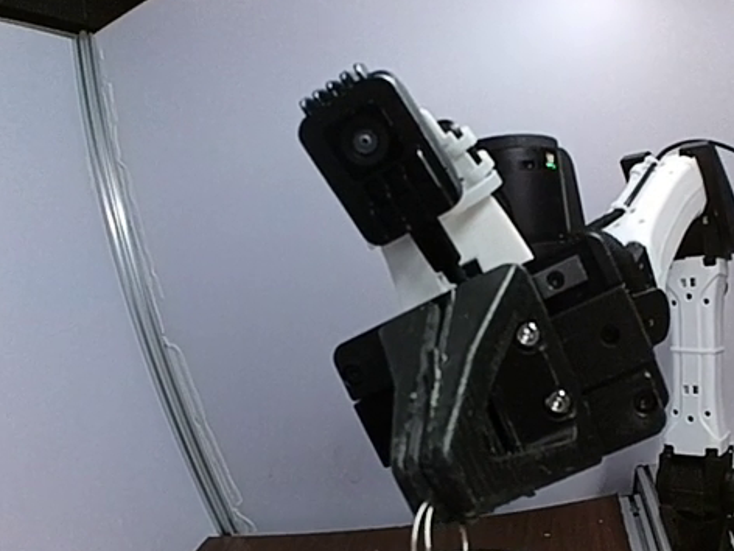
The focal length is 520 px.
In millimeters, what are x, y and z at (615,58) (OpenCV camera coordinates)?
(312, -291, 590)

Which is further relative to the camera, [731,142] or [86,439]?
[86,439]

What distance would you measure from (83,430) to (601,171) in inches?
31.85

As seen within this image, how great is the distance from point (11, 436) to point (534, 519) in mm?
719

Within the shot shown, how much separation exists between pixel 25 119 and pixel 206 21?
32.3 cm

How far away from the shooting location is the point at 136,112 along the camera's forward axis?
818mm

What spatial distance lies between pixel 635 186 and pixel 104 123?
0.838 metres

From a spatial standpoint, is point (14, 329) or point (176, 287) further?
point (176, 287)

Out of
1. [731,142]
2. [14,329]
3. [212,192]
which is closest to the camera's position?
[731,142]

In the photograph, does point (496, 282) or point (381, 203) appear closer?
point (496, 282)

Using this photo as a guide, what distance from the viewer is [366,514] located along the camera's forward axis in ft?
2.648

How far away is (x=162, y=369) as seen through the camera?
33.82 inches

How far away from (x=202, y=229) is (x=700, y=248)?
69.3cm

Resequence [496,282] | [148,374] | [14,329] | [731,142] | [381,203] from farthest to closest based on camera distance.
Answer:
1. [148,374]
2. [14,329]
3. [731,142]
4. [381,203]
5. [496,282]

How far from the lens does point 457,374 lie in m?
0.109

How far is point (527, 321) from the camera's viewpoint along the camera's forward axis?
0.455ft

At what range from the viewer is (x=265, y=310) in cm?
79.9

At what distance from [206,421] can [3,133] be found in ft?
1.920

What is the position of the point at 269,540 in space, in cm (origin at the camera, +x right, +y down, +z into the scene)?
(-17.1, 43.0, 77.8)

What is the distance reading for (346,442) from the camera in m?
0.795

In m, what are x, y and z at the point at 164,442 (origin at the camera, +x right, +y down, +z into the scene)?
(-0.357, 0.278, 0.829)

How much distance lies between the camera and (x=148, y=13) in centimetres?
78.3

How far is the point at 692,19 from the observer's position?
0.546 m
